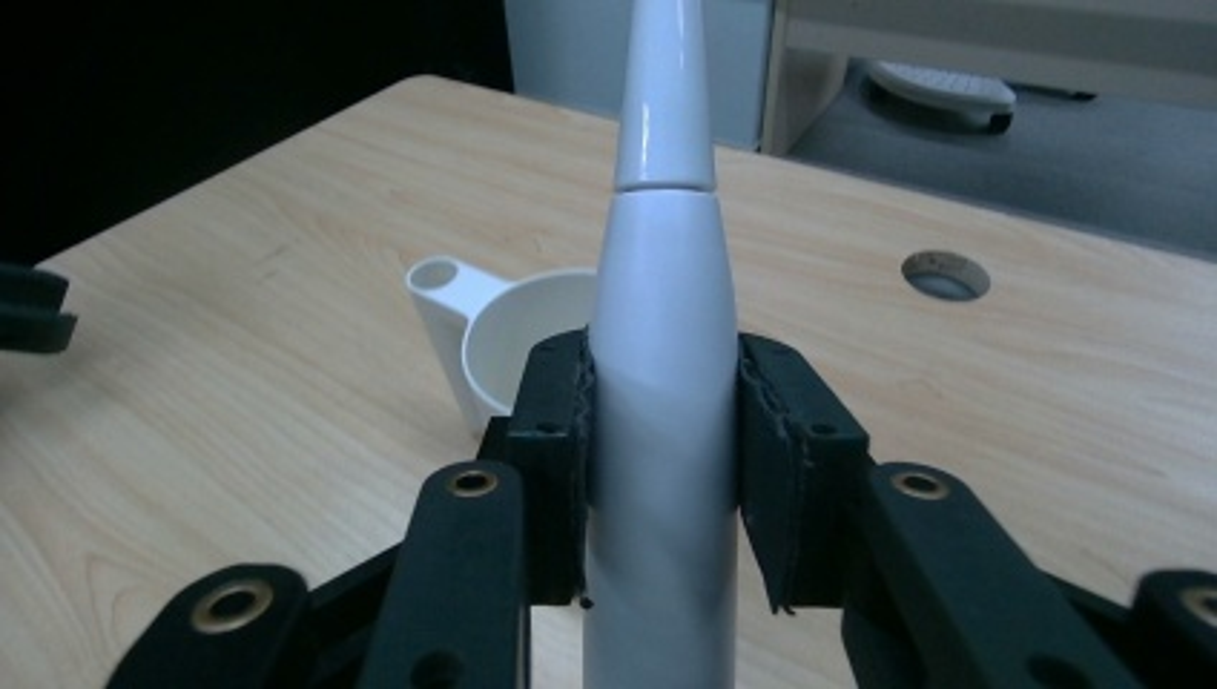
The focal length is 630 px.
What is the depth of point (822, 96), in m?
1.73
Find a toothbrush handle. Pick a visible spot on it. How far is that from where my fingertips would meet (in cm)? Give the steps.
Where the fingertips would meet: at (656, 380), depth ≈ 11.2 cm
Toothbrush handle: at (664, 417), depth ≈ 8.9 cm
Forward = object depth − fingertip depth = 8.9 − 11.2 = -2.3 cm
Right of the fingertips ≈ -0.1 cm
Down from the fingertips ≈ 0.4 cm
Straight-line distance = √(forward² + right² + down²) = √((-2.3)² + (-0.1)² + 0.4²) = 2.3 cm
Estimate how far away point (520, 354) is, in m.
0.24
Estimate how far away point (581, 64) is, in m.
1.46
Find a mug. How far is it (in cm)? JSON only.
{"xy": [503, 345], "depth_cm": 23.5}
